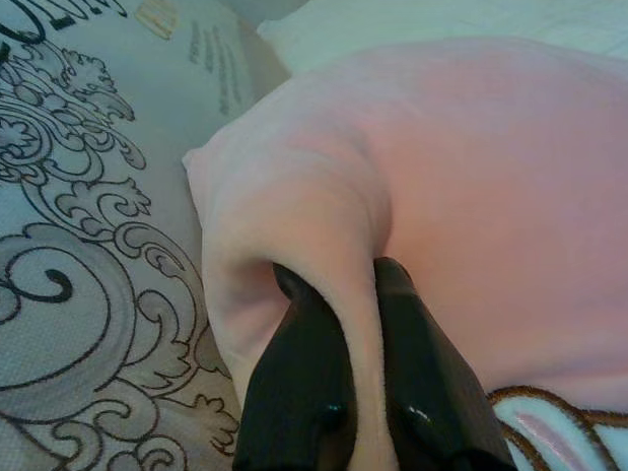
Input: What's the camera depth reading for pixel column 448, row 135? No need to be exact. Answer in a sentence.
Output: Pixel column 448, row 135 has a depth from the camera of 13 cm.
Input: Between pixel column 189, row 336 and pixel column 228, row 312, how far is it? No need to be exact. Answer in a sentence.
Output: The actual distance between pixel column 228, row 312 and pixel column 189, row 336 is close to 5 cm.
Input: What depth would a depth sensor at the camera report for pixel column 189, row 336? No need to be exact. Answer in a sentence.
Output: The camera is separated from pixel column 189, row 336 by 16 cm.
